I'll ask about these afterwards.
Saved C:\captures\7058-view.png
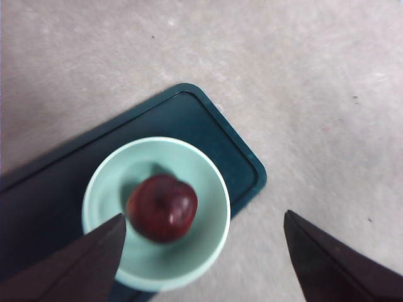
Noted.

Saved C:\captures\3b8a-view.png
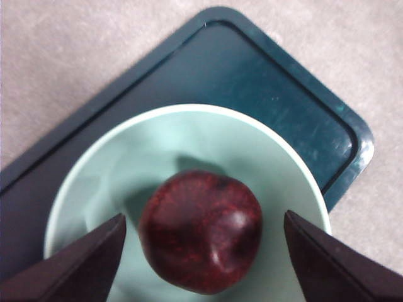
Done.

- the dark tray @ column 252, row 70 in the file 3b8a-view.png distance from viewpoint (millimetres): 212
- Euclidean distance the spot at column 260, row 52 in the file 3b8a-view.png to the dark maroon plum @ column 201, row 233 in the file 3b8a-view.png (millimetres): 152
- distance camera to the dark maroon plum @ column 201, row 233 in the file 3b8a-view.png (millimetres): 121
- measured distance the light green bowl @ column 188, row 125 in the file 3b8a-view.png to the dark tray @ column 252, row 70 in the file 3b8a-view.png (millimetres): 84
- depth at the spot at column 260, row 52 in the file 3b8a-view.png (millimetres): 217
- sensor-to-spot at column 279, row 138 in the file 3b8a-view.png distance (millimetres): 142
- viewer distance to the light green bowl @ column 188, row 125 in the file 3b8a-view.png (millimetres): 157
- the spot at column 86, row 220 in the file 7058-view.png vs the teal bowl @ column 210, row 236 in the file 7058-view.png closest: spot at column 86, row 220 in the file 7058-view.png
